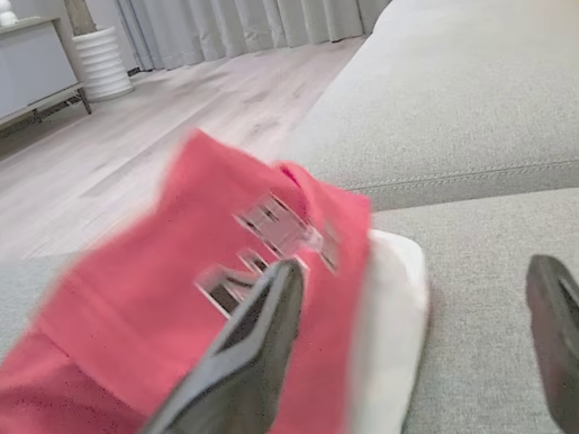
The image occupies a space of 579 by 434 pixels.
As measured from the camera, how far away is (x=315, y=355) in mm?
201

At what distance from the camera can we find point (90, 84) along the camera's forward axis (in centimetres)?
327.0

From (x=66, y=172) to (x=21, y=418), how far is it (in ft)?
7.21

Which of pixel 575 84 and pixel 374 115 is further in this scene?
pixel 374 115

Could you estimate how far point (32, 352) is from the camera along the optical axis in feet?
0.63

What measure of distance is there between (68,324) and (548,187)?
45.8 centimetres

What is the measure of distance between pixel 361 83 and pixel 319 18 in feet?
9.90

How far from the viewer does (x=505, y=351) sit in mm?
233

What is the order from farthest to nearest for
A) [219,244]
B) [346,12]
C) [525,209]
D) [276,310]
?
[346,12]
[525,209]
[219,244]
[276,310]

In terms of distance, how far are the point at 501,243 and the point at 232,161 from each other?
0.596 ft

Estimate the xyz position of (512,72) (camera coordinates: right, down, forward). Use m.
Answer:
(0.284, -0.188, 0.677)

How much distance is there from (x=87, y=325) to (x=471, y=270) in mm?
199

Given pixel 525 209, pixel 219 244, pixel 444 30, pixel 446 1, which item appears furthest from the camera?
pixel 446 1

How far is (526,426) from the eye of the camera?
195mm

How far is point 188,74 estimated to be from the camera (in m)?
3.64

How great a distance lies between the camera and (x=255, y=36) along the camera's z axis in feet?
12.66

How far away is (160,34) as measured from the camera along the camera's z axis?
158.39 inches

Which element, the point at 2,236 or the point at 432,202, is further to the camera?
the point at 2,236

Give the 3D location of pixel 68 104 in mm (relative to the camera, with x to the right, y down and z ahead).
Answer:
(-1203, -626, 3398)

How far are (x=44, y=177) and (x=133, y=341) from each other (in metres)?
2.25

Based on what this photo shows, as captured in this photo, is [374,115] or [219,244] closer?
[219,244]

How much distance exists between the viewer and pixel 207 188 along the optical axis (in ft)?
0.69

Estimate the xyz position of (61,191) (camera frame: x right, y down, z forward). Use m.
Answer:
(-0.737, -0.082, 2.019)
